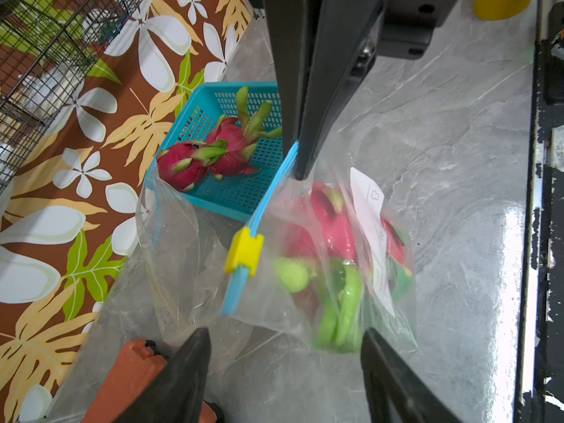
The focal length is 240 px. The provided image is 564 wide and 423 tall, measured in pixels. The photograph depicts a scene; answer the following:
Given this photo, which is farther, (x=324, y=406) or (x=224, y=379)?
(x=224, y=379)

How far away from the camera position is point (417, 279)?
0.340 metres

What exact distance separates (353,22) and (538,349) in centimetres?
39.0

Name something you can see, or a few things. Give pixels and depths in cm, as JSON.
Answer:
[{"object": "teal basket", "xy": [187, 117], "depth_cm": 54.2}]

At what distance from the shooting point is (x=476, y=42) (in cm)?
44.9

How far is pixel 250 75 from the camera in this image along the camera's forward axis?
685 mm

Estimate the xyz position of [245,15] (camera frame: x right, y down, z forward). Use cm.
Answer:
(-12.3, -62.7, 80.5)

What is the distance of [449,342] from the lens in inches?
11.90

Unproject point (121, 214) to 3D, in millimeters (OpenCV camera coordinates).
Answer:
(-391, 6, 581)

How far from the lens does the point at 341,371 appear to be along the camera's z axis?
333 mm

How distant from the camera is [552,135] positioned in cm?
34.4

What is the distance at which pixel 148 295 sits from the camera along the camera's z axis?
1.674ft

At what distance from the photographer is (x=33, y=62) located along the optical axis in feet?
1.323

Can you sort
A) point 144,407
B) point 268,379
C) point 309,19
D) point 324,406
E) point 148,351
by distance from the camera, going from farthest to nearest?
point 148,351
point 268,379
point 324,406
point 309,19
point 144,407

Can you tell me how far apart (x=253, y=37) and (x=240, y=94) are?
1.658ft

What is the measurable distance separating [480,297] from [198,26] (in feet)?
2.778

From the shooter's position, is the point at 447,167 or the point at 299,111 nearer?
the point at 299,111

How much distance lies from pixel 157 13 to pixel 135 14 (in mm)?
58
